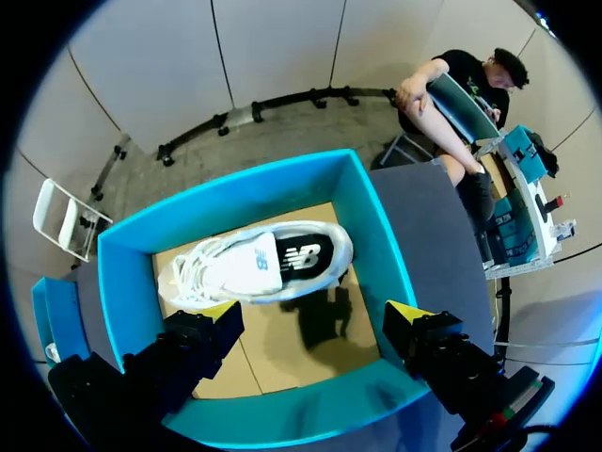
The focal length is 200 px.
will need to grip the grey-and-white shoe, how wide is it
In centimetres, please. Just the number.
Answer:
8.4
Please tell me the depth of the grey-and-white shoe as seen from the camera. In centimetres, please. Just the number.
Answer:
20.4
